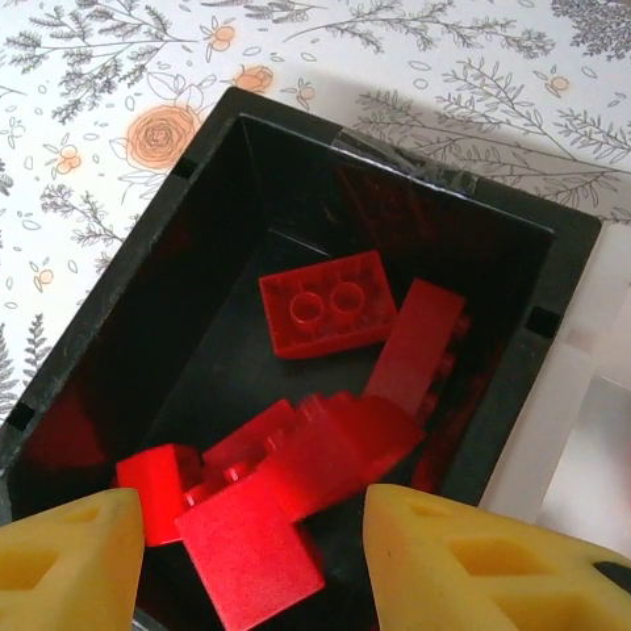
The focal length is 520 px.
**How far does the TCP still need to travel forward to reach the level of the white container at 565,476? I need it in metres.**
0.072 metres from the fingertips.

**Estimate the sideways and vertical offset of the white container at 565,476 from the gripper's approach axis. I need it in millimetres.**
Shift 115 millimetres right and 60 millimetres down.

